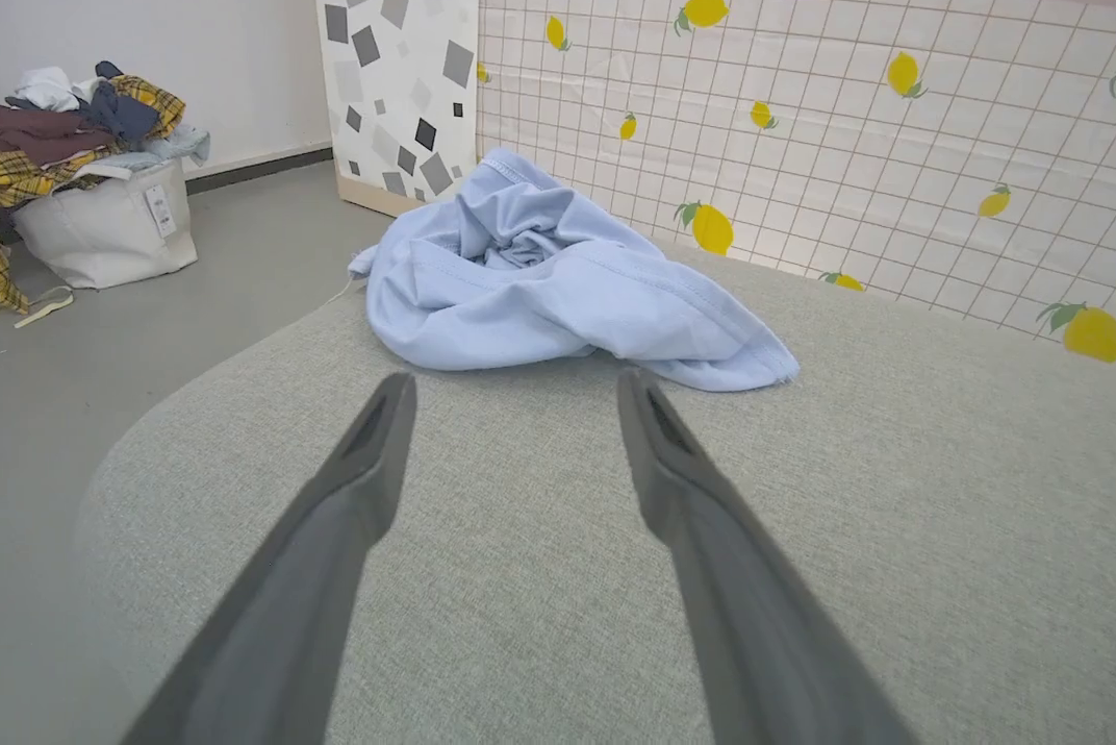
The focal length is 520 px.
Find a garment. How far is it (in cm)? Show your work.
Location: (43, 133)
Opposite edges: (40, 165), (46, 111)
Size in pixels = √((46 - 40)² + (165 - 111)²) = 54 px
Physical size ≈ 9.5 cm
Depth = focal length × physical size / size in pixels = 520 × 9.5 / 54 = 91.5 cm
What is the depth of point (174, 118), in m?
1.026
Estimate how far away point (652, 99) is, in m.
0.875
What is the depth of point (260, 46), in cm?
151.6
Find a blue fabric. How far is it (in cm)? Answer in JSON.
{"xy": [520, 279], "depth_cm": 28.8}
